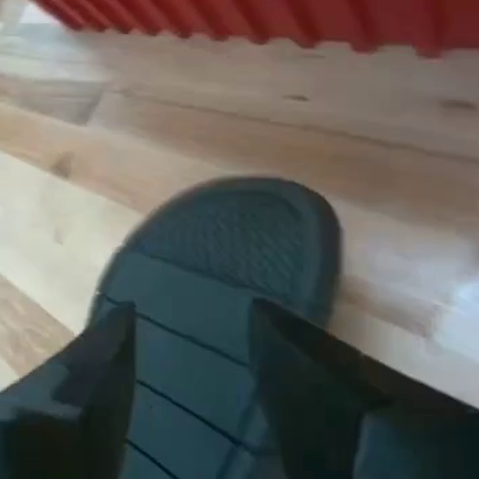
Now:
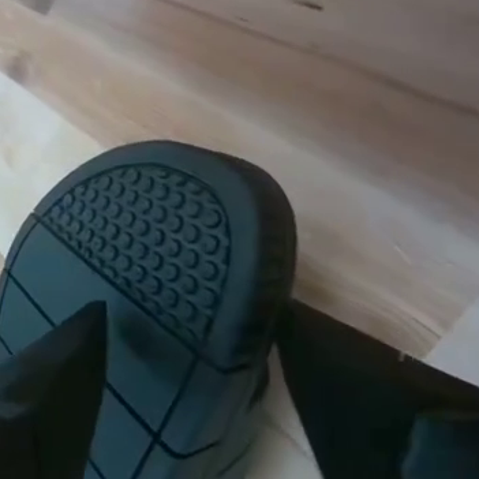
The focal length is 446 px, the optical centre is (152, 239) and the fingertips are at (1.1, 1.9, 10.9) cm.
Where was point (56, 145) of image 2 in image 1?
[103, 220]
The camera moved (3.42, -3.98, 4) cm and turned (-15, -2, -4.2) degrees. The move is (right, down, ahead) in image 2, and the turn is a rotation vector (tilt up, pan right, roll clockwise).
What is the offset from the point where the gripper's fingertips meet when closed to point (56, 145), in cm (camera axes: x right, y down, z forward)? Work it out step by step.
Match in image 1: (103, 220)
Lens distortion: small
Without the rotation = (103, 220) rotated by (15, 2, 4.2) degrees = (123, 96)
Disparity in x = 123 - 56 = 67 px
Pixels from centre = 123 - 152 = -29 px
Depth = (focal length * move right - pixels from centre * move ahead) / disparity = (446 * 3.42 - (-29) * 4) / 67 = (1525.32 - (-116)) / 67 = 1641.32 / 67 = 24.5 cm
Right of the camera = (x - centre x) * depth / focal length = (56 - 152) * 24.5 / 446 = -5.3 cm
Down from the camera = (y - centre y) * depth / focal length = (145 - 239) * 24.5 / 446 = -5.2 cm
Offset = (right, down, depth) - fingertips = (-5.3, -5.2, 24.5) - (1.1, 1.9, 10.9) = (-6.4, -7.1, 13.6) cm
If I closed now, would that point be between the fingertips? no
